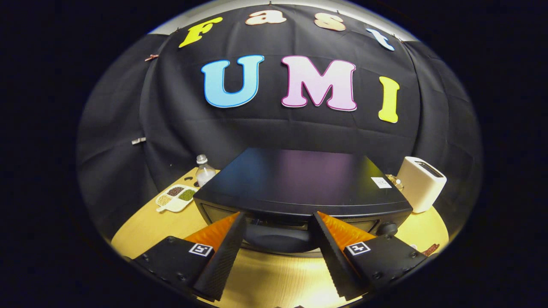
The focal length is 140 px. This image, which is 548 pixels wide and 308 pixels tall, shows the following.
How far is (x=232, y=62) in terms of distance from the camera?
0.498 metres

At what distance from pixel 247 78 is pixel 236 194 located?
2.009ft

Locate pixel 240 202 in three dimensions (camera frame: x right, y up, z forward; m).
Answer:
(-0.047, -0.063, 0.166)

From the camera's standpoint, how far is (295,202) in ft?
0.551

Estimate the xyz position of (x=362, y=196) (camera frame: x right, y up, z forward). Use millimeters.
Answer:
(120, -61, 167)

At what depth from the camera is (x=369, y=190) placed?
0.588 feet

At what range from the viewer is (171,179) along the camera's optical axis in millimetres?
721

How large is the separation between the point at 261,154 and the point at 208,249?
10.44 inches

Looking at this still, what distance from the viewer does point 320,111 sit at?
59.3cm

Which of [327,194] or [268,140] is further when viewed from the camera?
[268,140]

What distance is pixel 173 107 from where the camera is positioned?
1.816 feet

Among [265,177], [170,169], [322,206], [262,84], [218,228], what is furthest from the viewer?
[170,169]

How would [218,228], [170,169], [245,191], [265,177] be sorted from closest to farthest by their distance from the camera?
[218,228] < [245,191] < [265,177] < [170,169]

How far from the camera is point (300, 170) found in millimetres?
245

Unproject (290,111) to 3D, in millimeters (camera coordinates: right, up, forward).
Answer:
(54, 255, 602)

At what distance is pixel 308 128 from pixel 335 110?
170 mm

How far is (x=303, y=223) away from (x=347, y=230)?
0.067 m

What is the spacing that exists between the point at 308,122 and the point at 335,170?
17.17 inches

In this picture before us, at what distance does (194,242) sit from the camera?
0.072 metres

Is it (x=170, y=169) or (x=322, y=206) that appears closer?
(x=322, y=206)

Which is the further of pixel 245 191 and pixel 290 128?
pixel 290 128

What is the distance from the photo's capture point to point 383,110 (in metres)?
0.544

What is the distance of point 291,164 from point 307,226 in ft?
0.469
